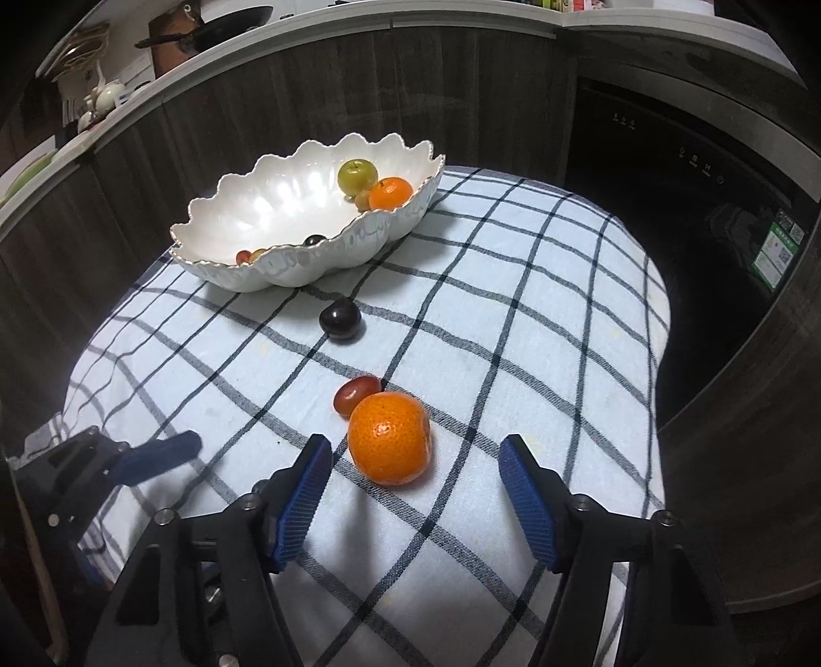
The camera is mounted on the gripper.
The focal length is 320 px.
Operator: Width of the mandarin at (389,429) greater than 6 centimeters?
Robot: Nope
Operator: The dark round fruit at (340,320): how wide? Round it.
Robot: 3 centimeters
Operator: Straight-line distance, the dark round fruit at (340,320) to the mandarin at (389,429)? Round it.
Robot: 10 centimeters
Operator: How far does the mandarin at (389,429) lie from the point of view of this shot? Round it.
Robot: 13 centimeters
